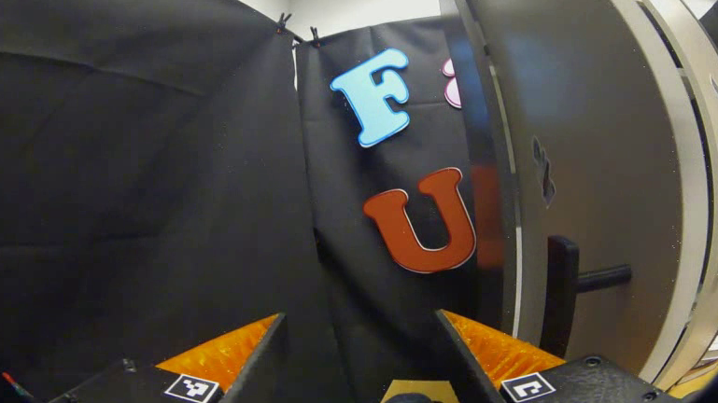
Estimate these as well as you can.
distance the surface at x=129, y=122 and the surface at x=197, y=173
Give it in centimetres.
20.3
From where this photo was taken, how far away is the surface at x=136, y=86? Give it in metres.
0.427
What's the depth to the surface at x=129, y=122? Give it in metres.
0.427
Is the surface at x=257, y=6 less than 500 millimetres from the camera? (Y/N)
N
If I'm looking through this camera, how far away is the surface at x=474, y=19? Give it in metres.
0.298
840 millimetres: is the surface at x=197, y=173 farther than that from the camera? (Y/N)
N
